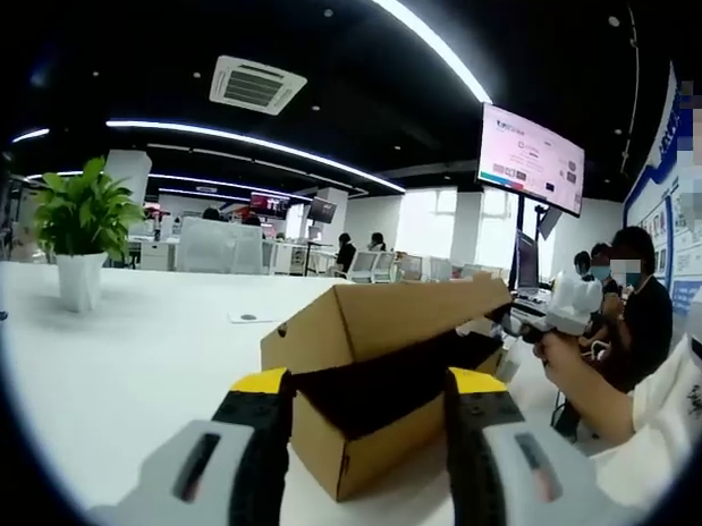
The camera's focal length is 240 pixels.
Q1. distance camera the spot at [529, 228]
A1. about 3730 millimeters

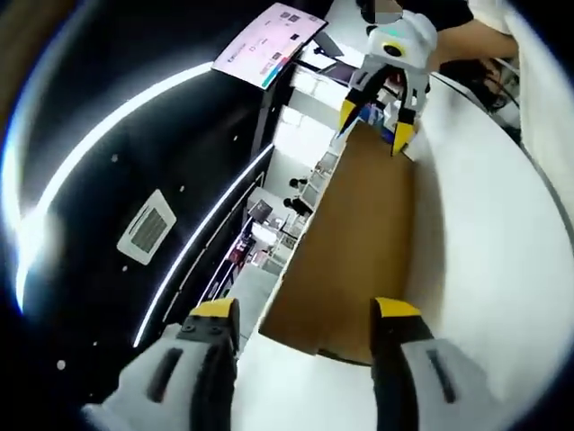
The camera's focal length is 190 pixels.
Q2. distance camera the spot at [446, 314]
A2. about 85 millimeters

